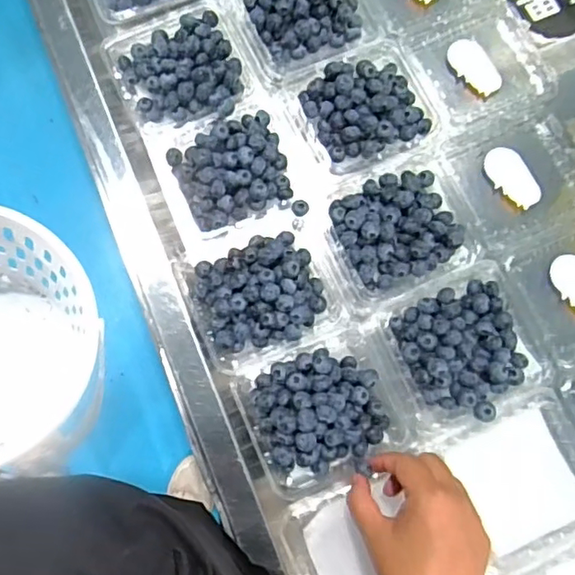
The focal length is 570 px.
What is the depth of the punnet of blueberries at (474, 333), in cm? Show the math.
Edge pixels: (432, 285), (494, 419)
Physical span ≈ 12.6 cm
Apparent span = √((494 - 432)² + (419 - 285)²) = 148 px
Distance = focal length × physical span / apparent span = 570 × 12.6 / 148 = 48.5 cm
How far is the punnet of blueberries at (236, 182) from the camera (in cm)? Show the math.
Edge pixels: (211, 123), (251, 219)
Physical span ≈ 9.7 cm
Apparent span = √((251 - 211)² + (219 - 123)²) = 104 px
Distance = focal length × physical span / apparent span = 570 × 9.7 / 104 = 53.2 cm
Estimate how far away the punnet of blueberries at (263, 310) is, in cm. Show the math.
Edge pixels: (200, 338), (325, 283)
Physical span ≈ 11.8 cm
Apparent span = √((325 - 200)² + (338 - 283)²) = 137 px
Distance = focal length × physical span / apparent span = 570 × 11.8 / 137 = 49.1 cm
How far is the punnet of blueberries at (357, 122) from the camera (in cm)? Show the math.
Edge pixels: (309, 142), (407, 76)
Physical span ≈ 11.0 cm
Apparent span = √((407 - 309)² + (142 - 76)²) = 118 px
Distance = focal length × physical span / apparent span = 570 × 11.0 / 118 = 53.1 cm
